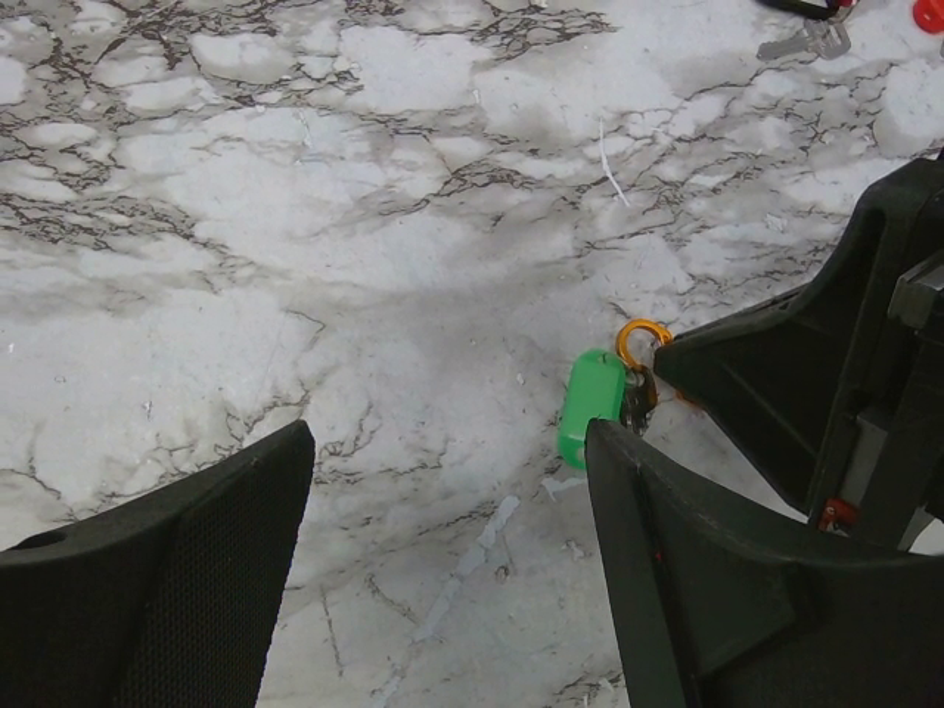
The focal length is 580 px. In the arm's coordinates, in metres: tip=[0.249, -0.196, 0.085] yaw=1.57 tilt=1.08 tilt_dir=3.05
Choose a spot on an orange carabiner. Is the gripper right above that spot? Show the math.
Orange carabiner: pixel (646, 325)
Going straight down, the gripper lands at: (425, 449)
Offset right in the image ≈ 0.092 m
Offset up in the image ≈ 0.050 m
Image right, in the arm's axes = (cos(yaw), sin(yaw)) = (cos(1.57), sin(1.57)) = (0.001, 1.000)
Image up, in the arm's axes = (-sin(yaw), cos(yaw)) = (-1.000, 0.001)
Move = offset right × image right + offset up × image up = 0.092 × (0.001, 1.000) + 0.050 × (-1.000, 0.001) = (-0.050, 0.092) m
Goal = tip + move = (0.249, -0.196) + (-0.050, 0.092) = (0.199, -0.104) m
Length of the move = √((-0.050)² + 0.092²) = 0.105 m
Lined up (within 0.02 m)? 0.105 ≥ 0.02, so no
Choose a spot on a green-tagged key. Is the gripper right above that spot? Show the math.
Green-tagged key: pixel (598, 375)
Going straight down, the gripper lands at: (425, 449)
Offset right in the image ≈ 0.068 m
Offset up in the image ≈ 0.028 m
Image right, in the arm's axes = (cos(yaw), sin(yaw)) = (cos(1.57), sin(1.57)) = (0.001, 1.000)
Image up, in the arm's axes = (-sin(yaw), cos(yaw)) = (-1.000, 0.001)
Move = offset right × image right + offset up × image up = 0.068 × (0.001, 1.000) + 0.028 × (-1.000, 0.001) = (-0.028, 0.068) m
Goal = tip + move = (0.249, -0.196) + (-0.028, 0.068) = (0.221, -0.128) m
Length of the move = √((-0.028)² + 0.068²) = 0.074 m
Lined up (within 0.02 m)? 0.074 ≥ 0.02, so no
